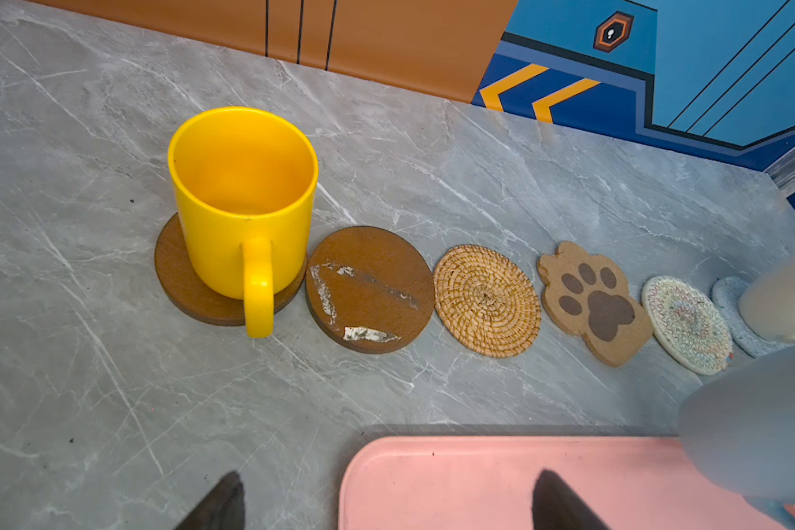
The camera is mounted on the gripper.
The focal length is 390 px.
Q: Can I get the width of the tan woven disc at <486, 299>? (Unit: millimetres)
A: About 108 mm
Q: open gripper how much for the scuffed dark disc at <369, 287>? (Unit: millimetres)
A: About 107 mm
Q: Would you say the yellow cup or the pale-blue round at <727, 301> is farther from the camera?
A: The pale-blue round
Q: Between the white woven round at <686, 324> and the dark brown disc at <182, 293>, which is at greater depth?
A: The white woven round
